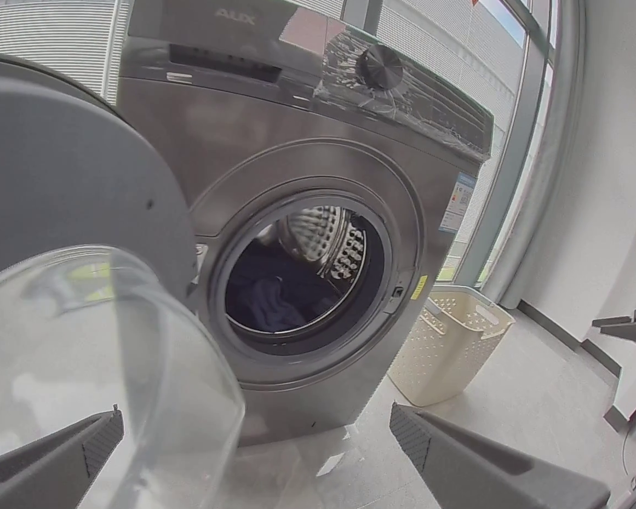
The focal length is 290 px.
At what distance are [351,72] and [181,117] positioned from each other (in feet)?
0.669

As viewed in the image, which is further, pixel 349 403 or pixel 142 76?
pixel 349 403

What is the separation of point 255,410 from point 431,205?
513mm

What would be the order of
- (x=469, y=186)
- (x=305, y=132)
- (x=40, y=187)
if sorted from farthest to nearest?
(x=469, y=186) → (x=305, y=132) → (x=40, y=187)

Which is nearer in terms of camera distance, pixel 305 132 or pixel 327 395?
pixel 305 132

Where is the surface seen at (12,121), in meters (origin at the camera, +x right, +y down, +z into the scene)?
(-0.097, -0.047, 0.054)

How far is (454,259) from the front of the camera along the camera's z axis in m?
2.036

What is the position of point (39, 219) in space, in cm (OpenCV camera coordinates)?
(-10.8, -1.6, 7.8)

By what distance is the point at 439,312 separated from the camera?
2.765 ft

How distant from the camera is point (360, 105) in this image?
1.106 ft

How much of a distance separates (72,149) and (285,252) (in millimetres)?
617

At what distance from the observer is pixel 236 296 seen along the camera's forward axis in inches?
21.58

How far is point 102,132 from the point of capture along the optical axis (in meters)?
0.102

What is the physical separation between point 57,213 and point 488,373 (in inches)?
61.87

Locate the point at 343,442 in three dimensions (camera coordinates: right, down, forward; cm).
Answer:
(9.0, 50.8, 69.8)

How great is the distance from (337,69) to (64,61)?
3.153 ft

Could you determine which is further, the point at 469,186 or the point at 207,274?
the point at 469,186

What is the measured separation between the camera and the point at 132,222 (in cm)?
15.0

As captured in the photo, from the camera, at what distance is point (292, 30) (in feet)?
0.866

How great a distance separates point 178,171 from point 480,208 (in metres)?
2.129

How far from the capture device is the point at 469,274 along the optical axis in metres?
2.079

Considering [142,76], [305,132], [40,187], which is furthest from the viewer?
[305,132]

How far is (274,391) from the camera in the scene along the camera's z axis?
520 mm
